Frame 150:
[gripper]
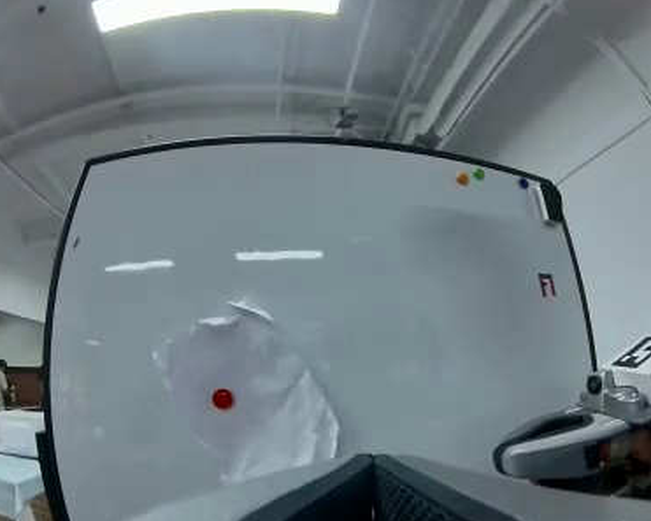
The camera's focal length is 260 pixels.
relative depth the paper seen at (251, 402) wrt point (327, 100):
-207 centimeters
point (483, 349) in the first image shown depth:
42 centimeters
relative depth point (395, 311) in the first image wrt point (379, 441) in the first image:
9 centimeters
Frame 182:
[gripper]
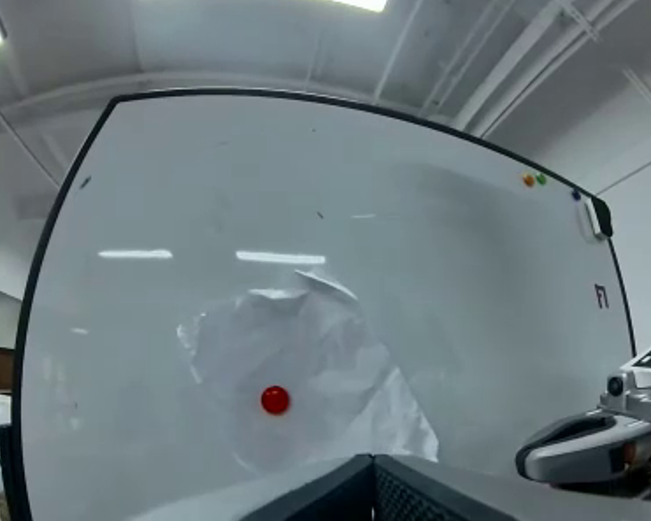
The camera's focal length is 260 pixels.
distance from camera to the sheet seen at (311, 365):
29 centimeters
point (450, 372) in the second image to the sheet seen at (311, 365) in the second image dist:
18 centimeters
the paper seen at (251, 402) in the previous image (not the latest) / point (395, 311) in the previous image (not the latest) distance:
28 centimeters
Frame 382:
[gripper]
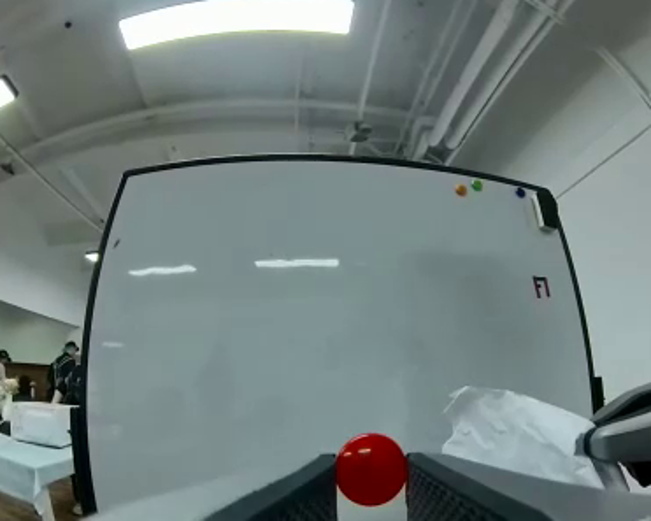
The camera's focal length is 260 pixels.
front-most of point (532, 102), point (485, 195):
point (485, 195)
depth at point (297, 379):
44 centimeters
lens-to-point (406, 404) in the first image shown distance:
37 centimeters
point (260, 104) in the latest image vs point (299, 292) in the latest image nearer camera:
point (299, 292) in the latest image
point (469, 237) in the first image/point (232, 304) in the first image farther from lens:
point (469, 237) in the first image
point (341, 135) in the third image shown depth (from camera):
264 centimeters
